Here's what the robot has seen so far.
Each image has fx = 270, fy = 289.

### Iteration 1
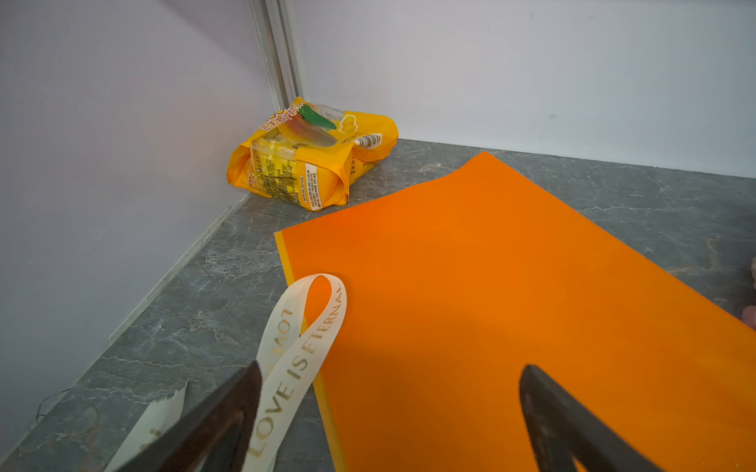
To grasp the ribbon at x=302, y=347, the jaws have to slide left.
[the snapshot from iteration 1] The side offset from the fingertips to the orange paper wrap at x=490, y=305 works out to 9 centimetres to the right.

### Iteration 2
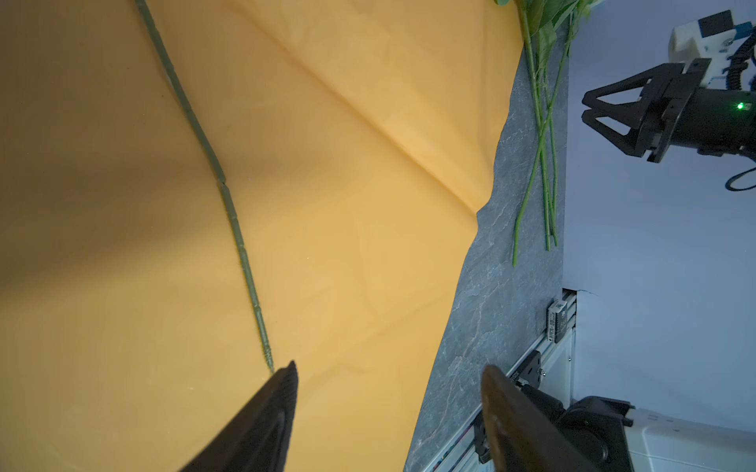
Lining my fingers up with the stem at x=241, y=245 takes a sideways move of 8 centimetres to the left.
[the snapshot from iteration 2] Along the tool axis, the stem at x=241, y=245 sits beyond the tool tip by 8 centimetres.
